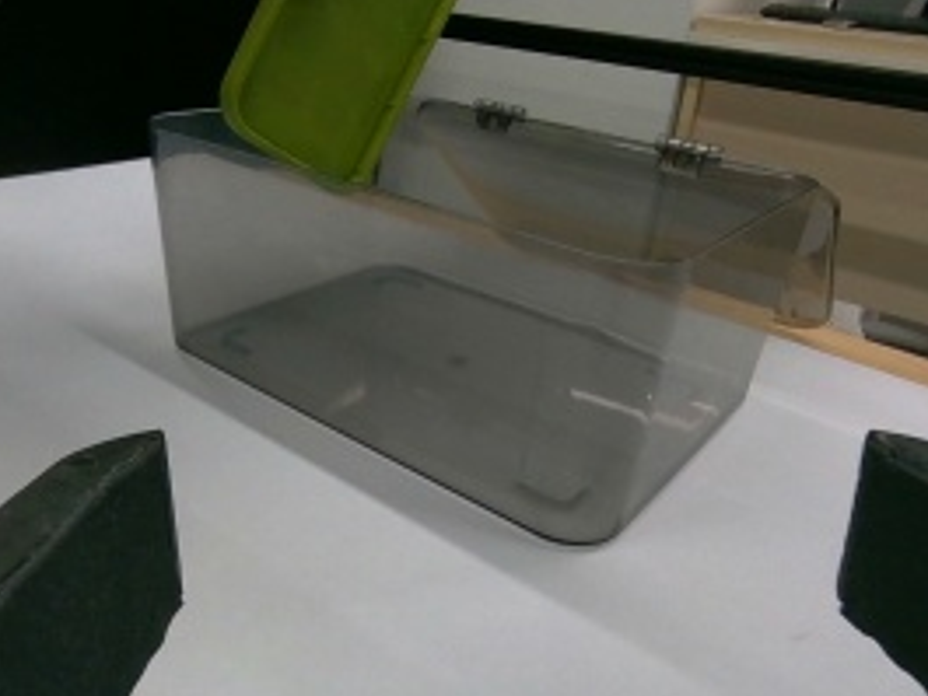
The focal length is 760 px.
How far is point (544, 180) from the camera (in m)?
0.38
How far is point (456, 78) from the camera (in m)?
1.64
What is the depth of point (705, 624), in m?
0.22
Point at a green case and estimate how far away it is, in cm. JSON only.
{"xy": [330, 57], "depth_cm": 31.4}
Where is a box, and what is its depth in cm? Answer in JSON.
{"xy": [485, 306], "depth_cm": 22.8}
